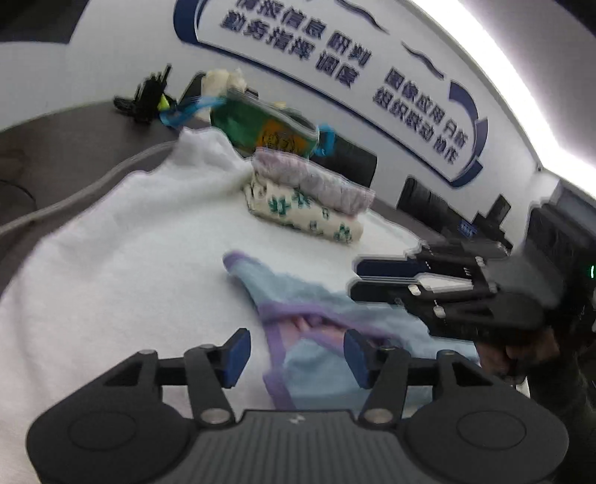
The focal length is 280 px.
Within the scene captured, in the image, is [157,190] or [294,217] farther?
[294,217]

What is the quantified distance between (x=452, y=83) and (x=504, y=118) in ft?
3.59

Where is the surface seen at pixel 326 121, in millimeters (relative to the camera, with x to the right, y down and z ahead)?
(279, -1451, 2444)

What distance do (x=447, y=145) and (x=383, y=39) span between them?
4.863 ft

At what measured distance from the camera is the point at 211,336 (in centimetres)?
18.1

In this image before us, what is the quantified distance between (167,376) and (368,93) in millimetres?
2972

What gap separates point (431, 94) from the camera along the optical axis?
2375 mm

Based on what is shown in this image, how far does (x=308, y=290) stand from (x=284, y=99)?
256.1cm

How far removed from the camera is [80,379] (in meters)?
0.10

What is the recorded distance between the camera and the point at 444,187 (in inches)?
122.44

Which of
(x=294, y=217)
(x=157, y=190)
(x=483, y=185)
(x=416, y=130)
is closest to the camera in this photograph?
(x=157, y=190)

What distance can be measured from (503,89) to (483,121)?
59.6cm

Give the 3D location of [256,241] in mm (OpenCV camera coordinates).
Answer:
(-48, -32, 317)

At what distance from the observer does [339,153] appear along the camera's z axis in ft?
5.64

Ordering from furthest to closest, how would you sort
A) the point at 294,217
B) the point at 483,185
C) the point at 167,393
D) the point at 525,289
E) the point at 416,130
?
1. the point at 483,185
2. the point at 416,130
3. the point at 294,217
4. the point at 525,289
5. the point at 167,393

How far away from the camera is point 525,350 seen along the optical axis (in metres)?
0.17

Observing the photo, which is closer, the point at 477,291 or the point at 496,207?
the point at 477,291

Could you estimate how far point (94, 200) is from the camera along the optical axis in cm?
23.3

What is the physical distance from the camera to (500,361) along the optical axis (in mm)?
194

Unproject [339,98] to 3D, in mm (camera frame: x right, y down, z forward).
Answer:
(412, -1671, 2317)

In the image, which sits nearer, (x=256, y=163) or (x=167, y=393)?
(x=167, y=393)

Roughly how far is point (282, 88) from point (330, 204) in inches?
93.64

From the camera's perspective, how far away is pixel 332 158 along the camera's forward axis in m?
1.72
